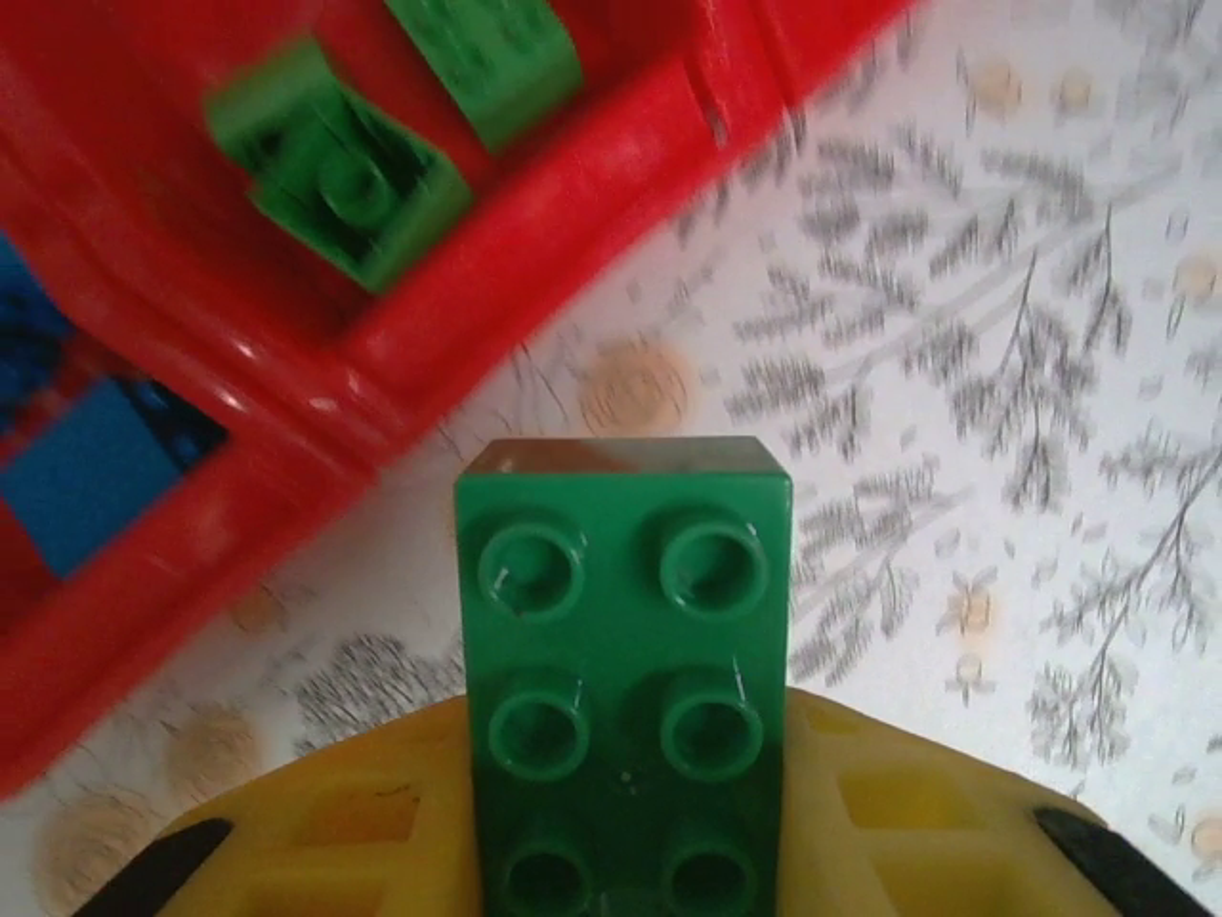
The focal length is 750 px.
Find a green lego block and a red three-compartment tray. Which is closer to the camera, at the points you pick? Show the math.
Green lego block: pixel (625, 562), depth: about 6.9 cm
Red three-compartment tray: pixel (128, 214), depth: about 12.2 cm
Comparison: 6.9 < 12.2
Answer: green lego block
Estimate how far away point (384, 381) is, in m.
0.15
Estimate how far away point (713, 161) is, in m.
0.16
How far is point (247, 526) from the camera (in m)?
0.16
